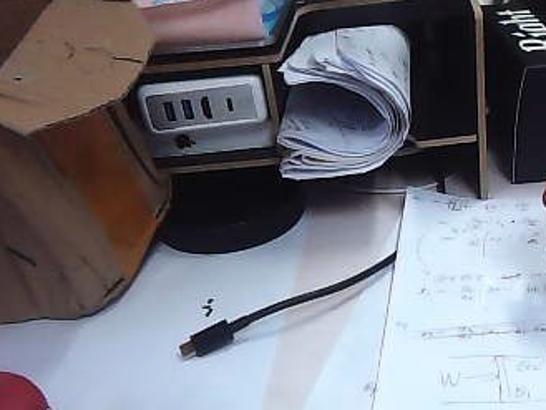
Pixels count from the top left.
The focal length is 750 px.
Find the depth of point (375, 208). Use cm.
around 49.2 centimetres
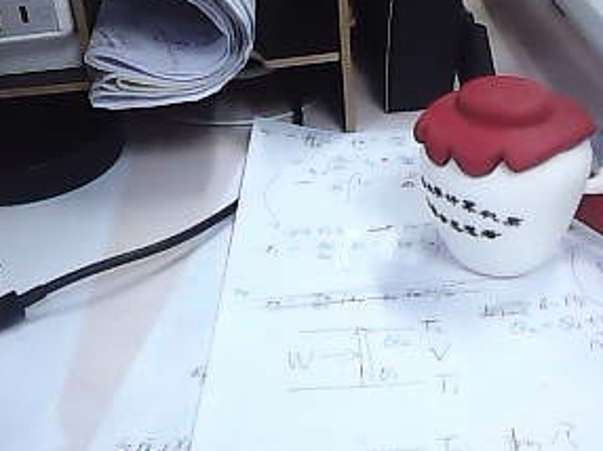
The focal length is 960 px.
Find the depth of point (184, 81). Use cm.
around 44.2 centimetres
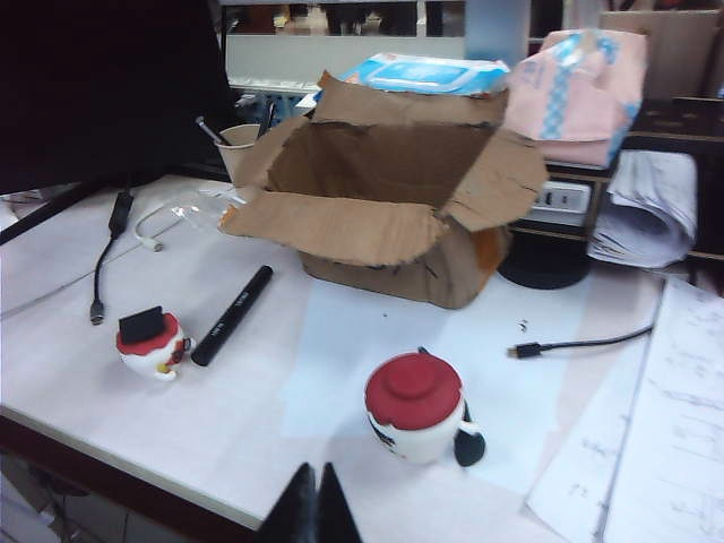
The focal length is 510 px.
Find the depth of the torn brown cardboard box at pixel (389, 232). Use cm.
around 40.3 centimetres
